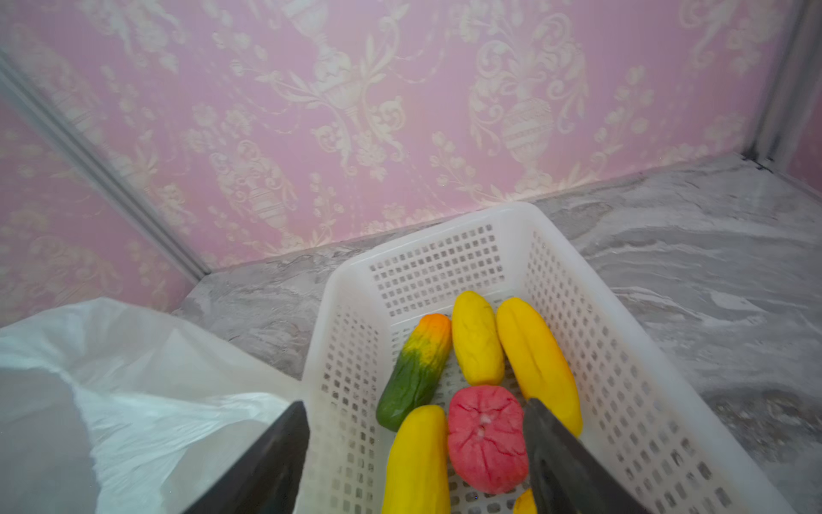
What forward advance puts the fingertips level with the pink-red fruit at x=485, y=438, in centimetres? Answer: roughly 6.9 centimetres
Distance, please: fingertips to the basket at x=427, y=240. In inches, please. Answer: roughly 11.3 inches
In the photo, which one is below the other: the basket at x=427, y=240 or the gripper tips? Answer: the gripper tips
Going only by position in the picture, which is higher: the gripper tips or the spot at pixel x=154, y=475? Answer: the gripper tips
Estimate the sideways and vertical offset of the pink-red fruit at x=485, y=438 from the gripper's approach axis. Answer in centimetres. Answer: 5.5 centimetres right and 12.4 centimetres down
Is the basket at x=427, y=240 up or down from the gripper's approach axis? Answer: down
